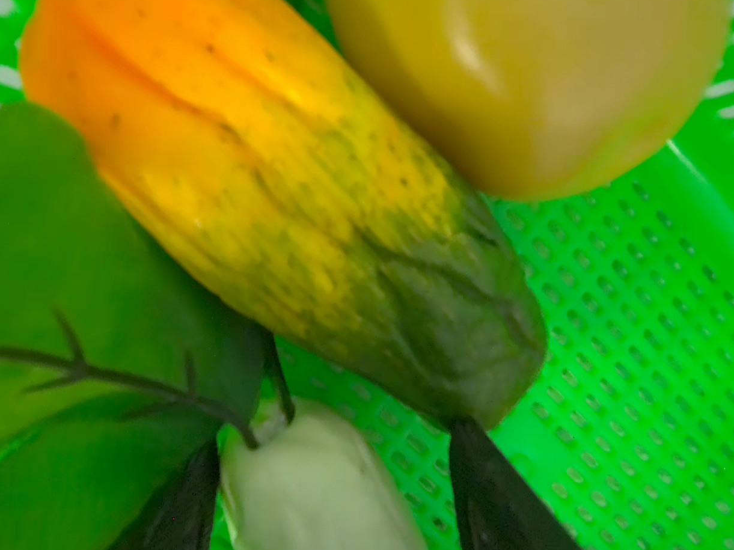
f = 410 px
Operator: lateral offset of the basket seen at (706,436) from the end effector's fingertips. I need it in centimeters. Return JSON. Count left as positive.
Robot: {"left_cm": -13.7}
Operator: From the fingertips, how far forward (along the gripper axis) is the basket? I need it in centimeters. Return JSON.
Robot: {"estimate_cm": 3.3}
